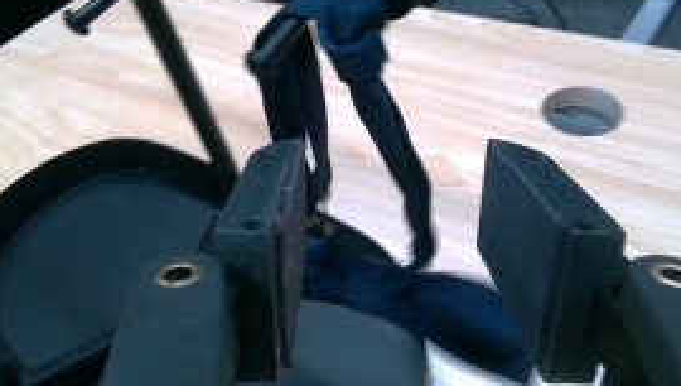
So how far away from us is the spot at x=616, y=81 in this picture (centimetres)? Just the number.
36.4
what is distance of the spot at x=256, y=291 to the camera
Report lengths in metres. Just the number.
0.077
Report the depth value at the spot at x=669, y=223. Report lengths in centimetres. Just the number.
28.6
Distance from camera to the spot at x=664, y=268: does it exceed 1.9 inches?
yes
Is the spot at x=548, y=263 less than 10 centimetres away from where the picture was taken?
yes
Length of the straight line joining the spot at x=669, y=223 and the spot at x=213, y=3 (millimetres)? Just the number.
446
